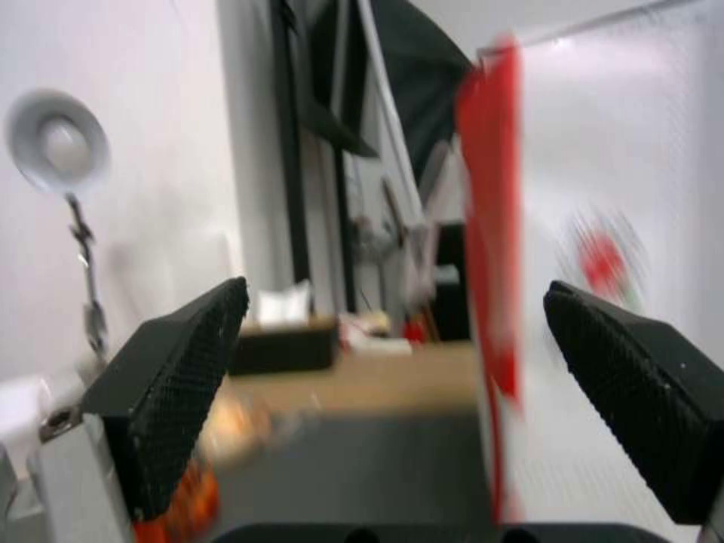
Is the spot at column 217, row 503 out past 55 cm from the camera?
No
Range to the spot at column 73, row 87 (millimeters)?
Looks like 878 mm.
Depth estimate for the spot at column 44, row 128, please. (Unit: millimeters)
I'd say 563 mm.
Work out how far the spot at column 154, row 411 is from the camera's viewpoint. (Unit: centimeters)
7 cm from the camera.
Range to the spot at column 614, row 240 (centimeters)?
It's 20 cm away.
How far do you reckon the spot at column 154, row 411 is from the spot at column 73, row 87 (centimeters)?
About 110 cm, straight-line.
